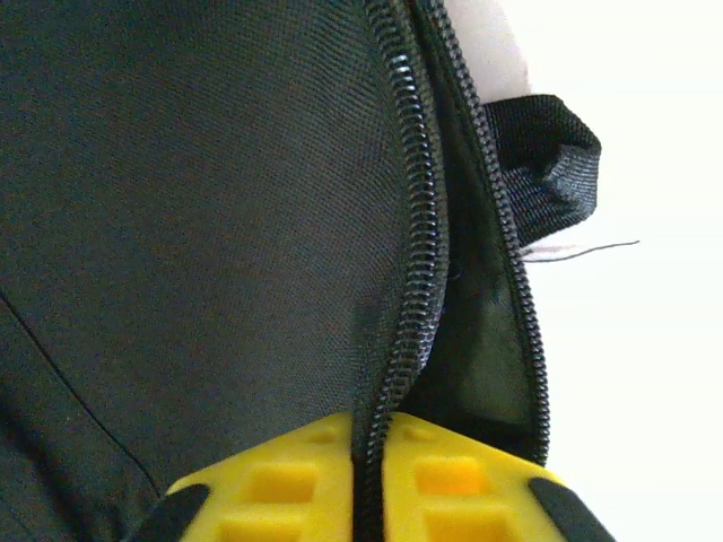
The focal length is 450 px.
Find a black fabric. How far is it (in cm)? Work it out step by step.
Pixel: (548, 149)
Endpoints: (534, 96), (569, 226)
Size in the image = sqrt((569 - 534)^2 + (226 - 96)^2) = 135 px
Real size: about 3.5 cm
Distance = focal length * real size / size in the image = 450 * 3.5 / 135 = 11.7 cm
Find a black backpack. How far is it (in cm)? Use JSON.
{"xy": [272, 209], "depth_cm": 12.5}
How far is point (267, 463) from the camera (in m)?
0.07
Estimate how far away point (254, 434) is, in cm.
15.1
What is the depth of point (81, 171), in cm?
14.8
